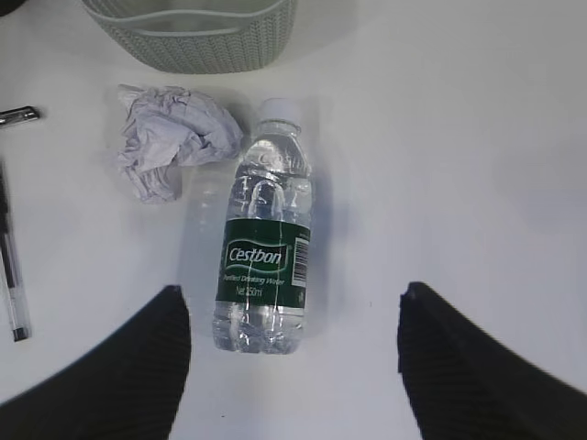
<question>Let me know the depth of the waste paper at x=175, y=137. Use centimetres.</question>
<answer>31.7 centimetres</answer>
<question>Let me know the depth of the green basket at x=193, y=38. Use centimetres.</question>
<answer>30.5 centimetres</answer>
<question>Let me know the depth of the spot at x=350, y=54. Use centimetres.</question>
<answer>38.0 centimetres</answer>
<question>Let me know the depth of the spot at x=187, y=357. Use centimetres.</question>
<answer>11.7 centimetres</answer>
<question>Let me know the depth of the spot at x=295, y=142. Use centimetres.</question>
<answer>32.6 centimetres</answer>
